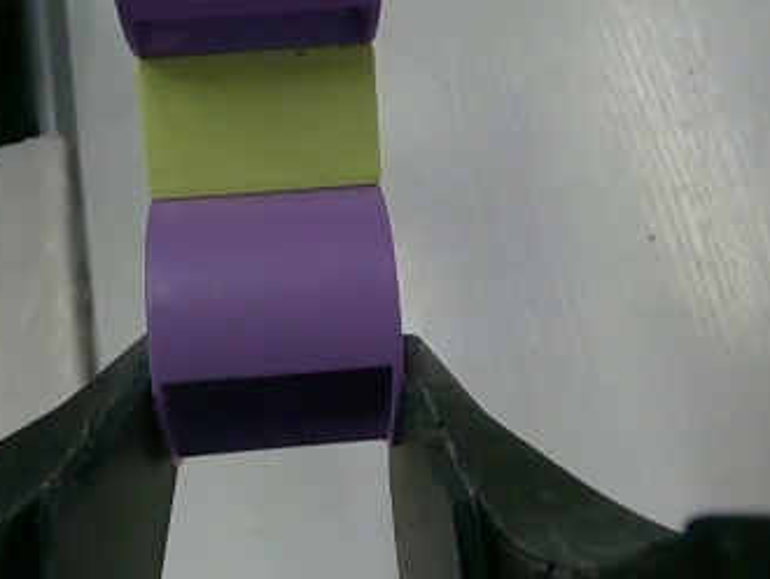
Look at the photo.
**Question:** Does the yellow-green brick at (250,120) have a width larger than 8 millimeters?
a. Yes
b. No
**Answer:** a. Yes

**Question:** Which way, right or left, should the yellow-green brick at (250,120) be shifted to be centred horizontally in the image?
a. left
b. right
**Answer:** b. right

